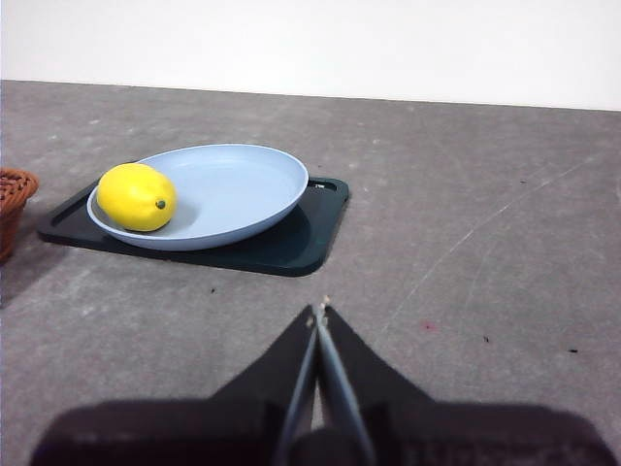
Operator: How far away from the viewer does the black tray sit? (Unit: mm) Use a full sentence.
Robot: Measured from the camera, the black tray is 366 millimeters away.
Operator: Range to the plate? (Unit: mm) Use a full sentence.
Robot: In camera coordinates, the plate has a depth of 450 millimeters.
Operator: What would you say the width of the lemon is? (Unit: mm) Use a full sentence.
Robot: Edge to edge, the lemon spans 66 millimeters.
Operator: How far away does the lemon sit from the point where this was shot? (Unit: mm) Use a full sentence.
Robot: From the lens, the lemon is about 353 millimeters away.
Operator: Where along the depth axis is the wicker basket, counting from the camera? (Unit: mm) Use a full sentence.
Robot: Judging by eye, the wicker basket is 345 millimeters from the camera.
